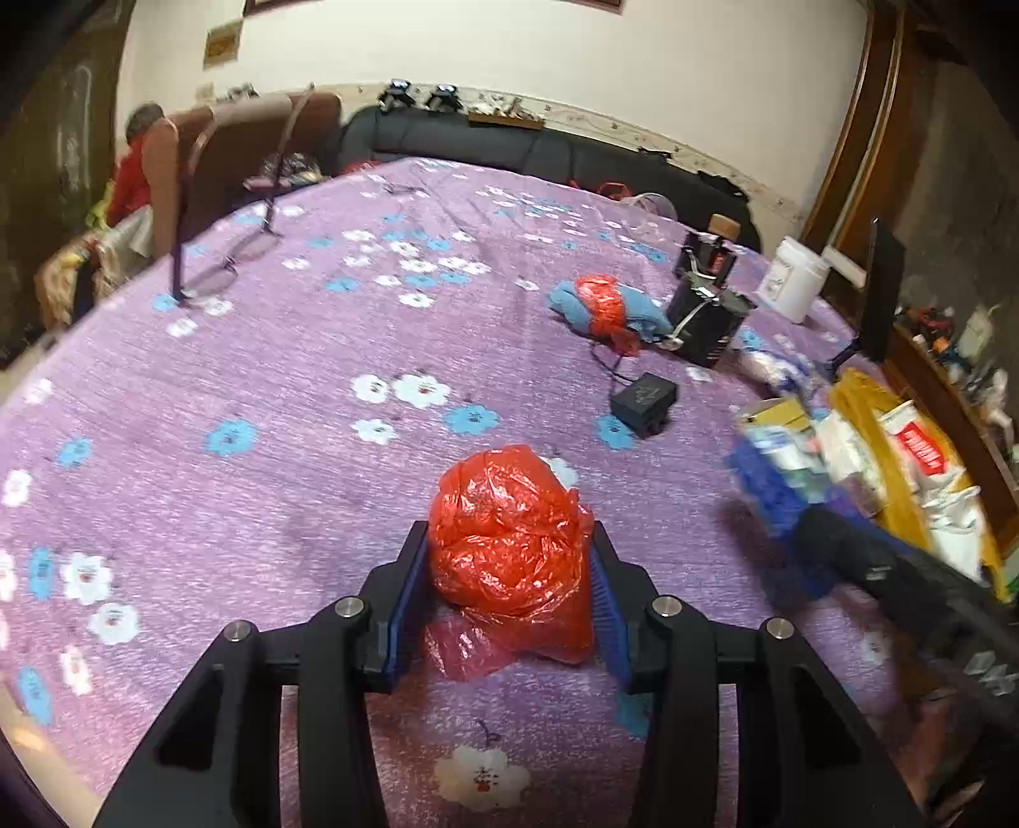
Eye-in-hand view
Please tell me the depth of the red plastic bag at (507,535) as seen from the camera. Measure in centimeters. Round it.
10
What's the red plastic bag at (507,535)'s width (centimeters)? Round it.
4
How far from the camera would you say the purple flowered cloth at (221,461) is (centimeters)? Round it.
13
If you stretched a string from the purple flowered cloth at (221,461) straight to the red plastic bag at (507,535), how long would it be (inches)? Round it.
5
